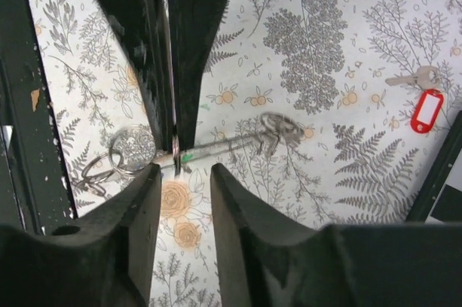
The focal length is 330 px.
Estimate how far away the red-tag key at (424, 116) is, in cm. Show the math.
Physical size ≈ 5.0 cm
Endpoints: (417, 133), (436, 90)
Apparent size = √((436 − 417)² + (133 − 90)²) = 47 px
Distance from the camera = focal length × physical size / apparent size = 330 × 5.0 / 47 = 35.1 cm
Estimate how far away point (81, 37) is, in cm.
37.7
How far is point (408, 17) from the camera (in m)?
0.35
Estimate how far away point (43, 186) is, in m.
0.37
